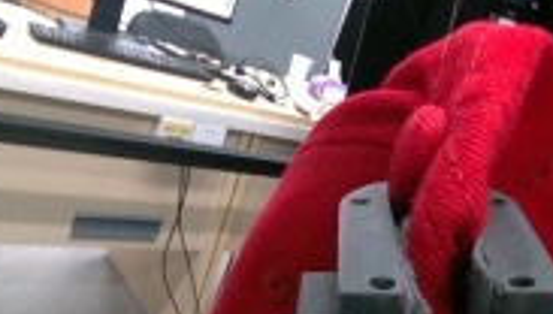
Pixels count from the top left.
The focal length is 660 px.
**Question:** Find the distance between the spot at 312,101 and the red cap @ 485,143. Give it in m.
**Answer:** around 1.909 meters

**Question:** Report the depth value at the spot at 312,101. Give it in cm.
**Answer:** around 200.0 centimeters

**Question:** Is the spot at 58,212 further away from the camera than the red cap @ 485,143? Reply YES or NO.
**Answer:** YES

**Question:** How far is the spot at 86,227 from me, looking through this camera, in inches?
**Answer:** around 62.3 inches

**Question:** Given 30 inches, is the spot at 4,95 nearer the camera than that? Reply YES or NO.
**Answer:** NO

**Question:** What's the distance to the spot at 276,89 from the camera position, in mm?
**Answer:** around 1960 millimeters

